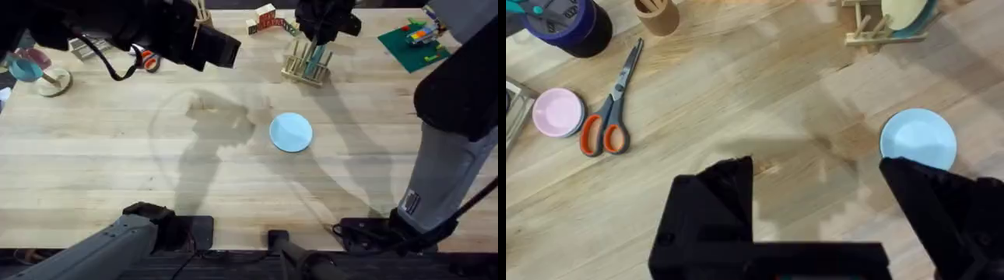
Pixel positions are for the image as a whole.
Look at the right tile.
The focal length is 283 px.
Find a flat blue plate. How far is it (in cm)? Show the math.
Pixel: (918, 140)
Edges: (883, 129), (957, 144)
Span in pixels = sqrt((957 - 883)^2 + (144 - 129)^2) = 76 px
Actual span ≈ 11.3 cm
Distance from the camera = focal length * actual span / span in pixels = 283 * 11.3 / 76 = 42.1 cm
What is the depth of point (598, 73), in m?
0.478
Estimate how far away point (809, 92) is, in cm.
45.9
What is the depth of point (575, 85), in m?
0.478
